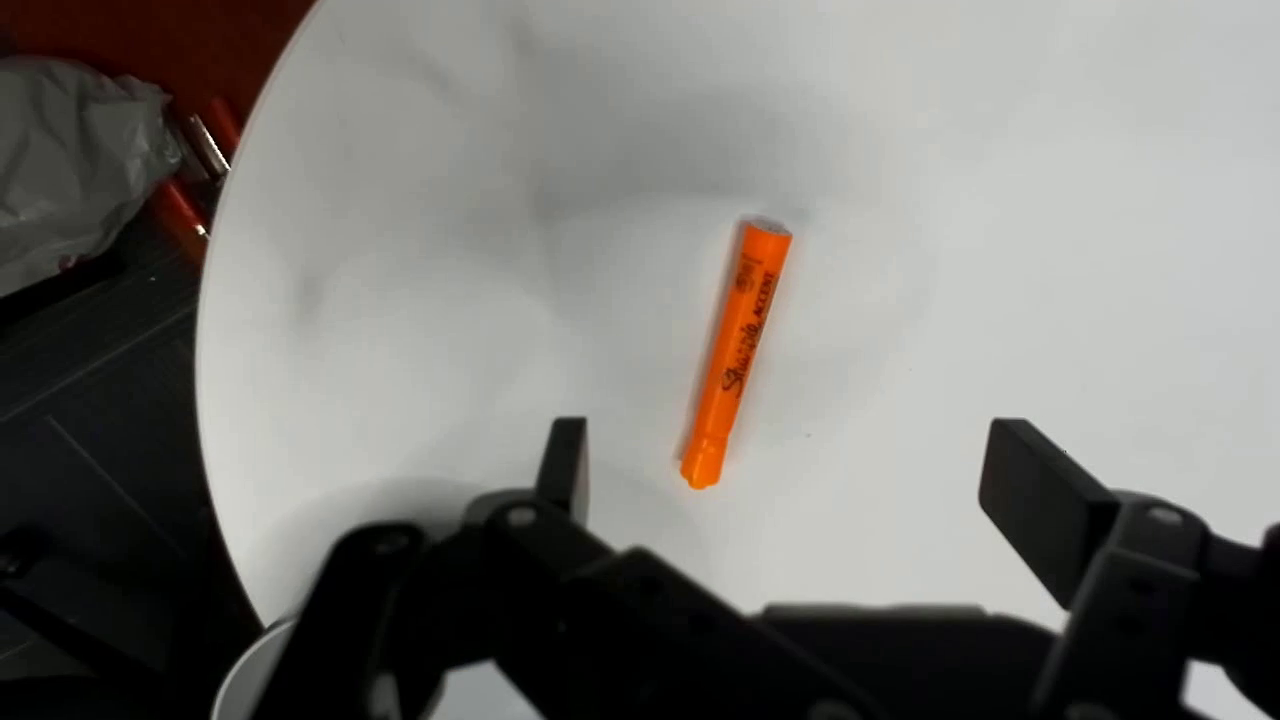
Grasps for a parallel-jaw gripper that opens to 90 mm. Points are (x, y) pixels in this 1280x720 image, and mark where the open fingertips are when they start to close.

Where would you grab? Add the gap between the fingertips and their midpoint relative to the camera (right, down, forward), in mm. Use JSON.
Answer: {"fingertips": [[682, 347], [767, 365]], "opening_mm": 37, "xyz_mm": [34, -2, 308]}

